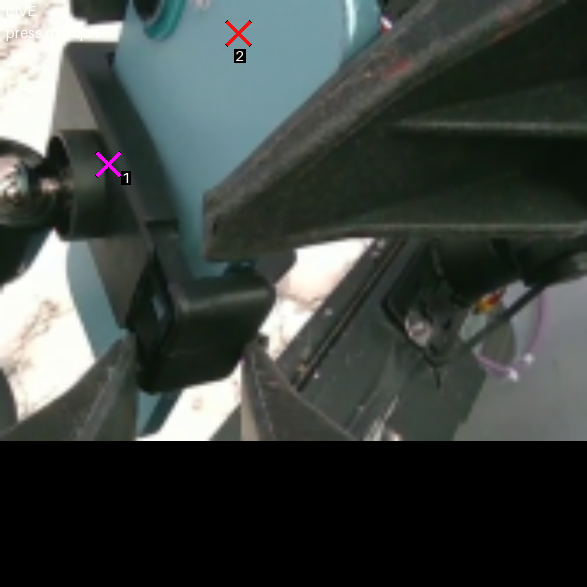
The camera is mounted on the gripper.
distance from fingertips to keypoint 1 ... 4.8 centimeters
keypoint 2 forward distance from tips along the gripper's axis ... 2.5 centimeters
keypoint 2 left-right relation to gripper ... right
